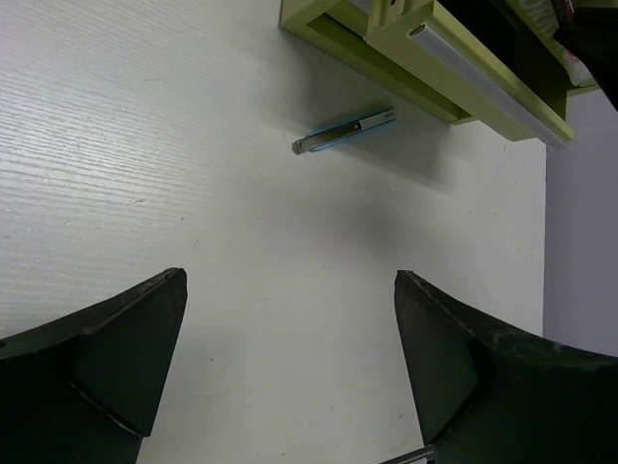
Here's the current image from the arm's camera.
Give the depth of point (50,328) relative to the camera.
Looks like 3 in.

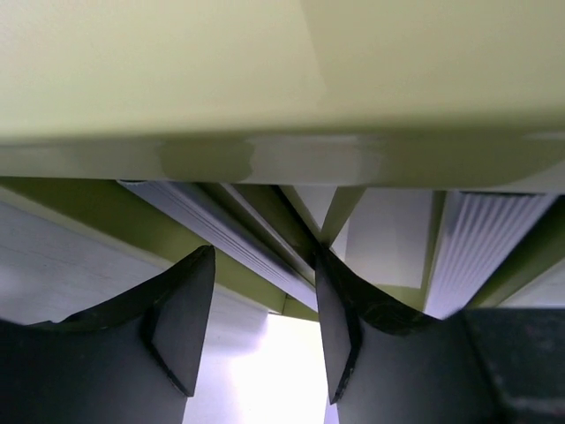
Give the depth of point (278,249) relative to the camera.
Looks like 5 in.

